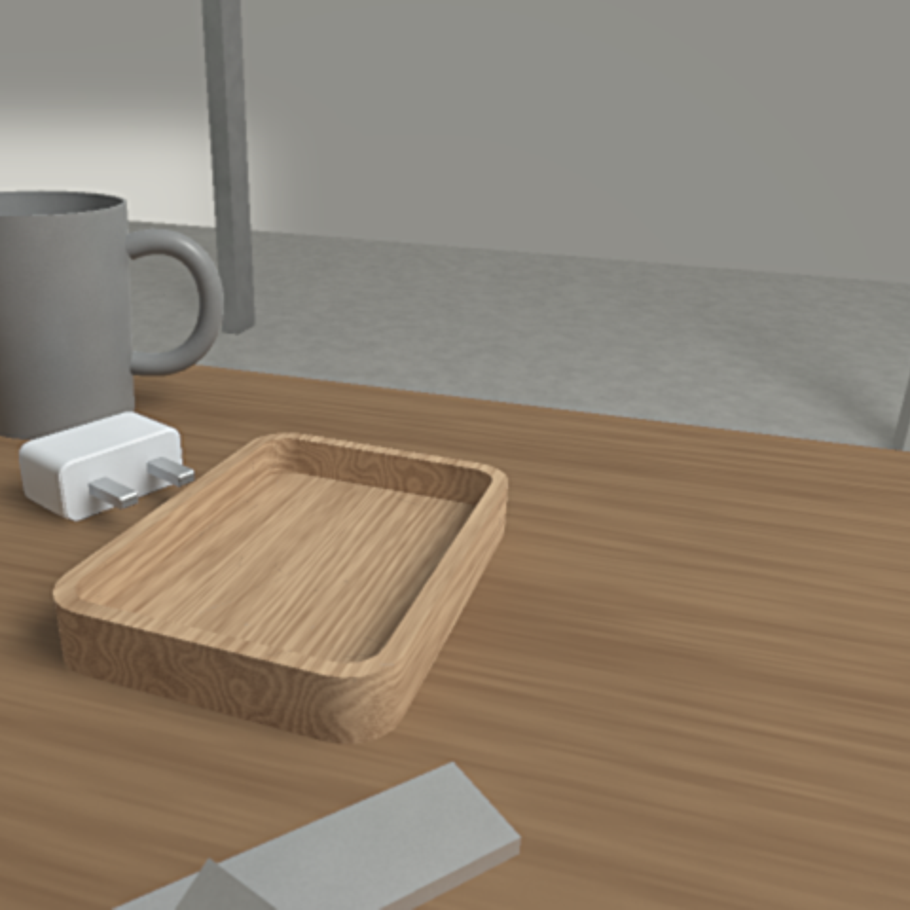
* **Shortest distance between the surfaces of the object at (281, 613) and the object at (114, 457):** 0.5 inches
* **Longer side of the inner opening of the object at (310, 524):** 4.3 inches
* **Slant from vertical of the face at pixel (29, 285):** 4 degrees
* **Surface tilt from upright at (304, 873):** 90 degrees
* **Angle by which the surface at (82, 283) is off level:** 86 degrees
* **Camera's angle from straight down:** 67 degrees
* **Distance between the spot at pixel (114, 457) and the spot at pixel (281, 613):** 3.7 inches
